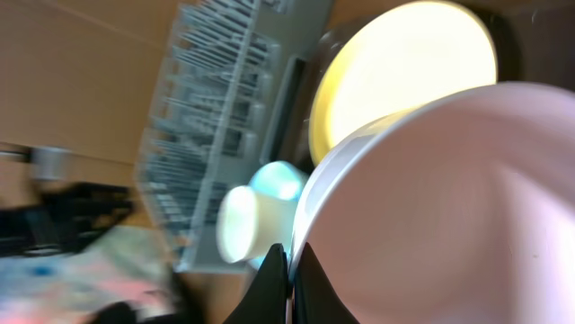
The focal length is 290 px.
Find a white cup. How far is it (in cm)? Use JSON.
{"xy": [256, 215], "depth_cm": 27.7}
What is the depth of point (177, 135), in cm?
76.8
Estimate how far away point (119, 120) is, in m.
0.907
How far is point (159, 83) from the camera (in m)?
0.922
